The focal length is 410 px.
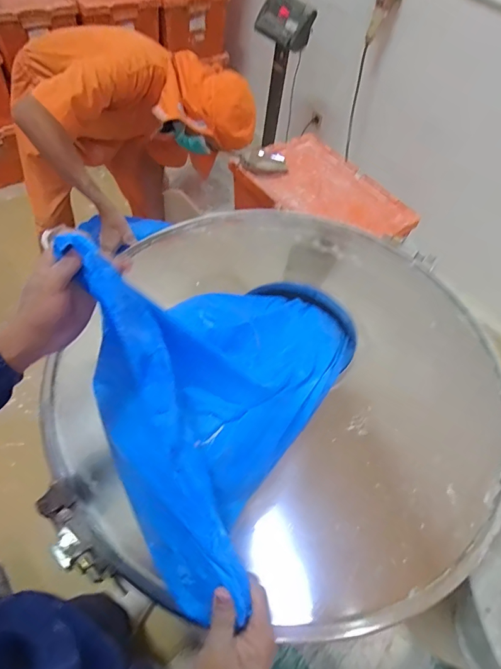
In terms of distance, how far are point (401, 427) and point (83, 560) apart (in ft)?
1.514

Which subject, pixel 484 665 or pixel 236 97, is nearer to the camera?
pixel 484 665

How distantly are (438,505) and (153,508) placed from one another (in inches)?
15.29

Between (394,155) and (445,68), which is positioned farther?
(394,155)

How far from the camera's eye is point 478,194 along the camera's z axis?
2.413m

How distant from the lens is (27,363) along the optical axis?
42.2cm

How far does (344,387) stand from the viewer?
609 millimetres

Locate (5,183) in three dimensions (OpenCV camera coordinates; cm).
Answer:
(-143.3, -88.1, 237.6)

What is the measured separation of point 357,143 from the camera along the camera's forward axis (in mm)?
2401

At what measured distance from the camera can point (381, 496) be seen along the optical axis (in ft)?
1.828

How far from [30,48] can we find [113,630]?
1.641 metres

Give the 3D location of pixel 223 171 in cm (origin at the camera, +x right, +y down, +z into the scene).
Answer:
(-15.8, -94.1, 234.0)

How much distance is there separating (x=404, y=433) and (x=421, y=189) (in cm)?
231.8

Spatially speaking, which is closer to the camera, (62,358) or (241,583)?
(241,583)

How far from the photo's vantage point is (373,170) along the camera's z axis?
2.504 m

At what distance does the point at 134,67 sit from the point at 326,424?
95.9cm

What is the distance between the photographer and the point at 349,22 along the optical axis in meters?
1.985

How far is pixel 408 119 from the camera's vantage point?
2304 mm

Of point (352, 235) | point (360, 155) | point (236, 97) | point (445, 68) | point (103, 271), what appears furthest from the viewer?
point (360, 155)

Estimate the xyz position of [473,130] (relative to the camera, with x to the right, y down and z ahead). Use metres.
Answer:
(1.251, -1.146, 2.279)

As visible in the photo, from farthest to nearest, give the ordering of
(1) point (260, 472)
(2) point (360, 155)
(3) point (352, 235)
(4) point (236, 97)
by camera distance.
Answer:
(2) point (360, 155) > (4) point (236, 97) > (3) point (352, 235) > (1) point (260, 472)

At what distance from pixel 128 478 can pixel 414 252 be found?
0.736 meters

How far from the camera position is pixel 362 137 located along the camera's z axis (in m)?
2.343
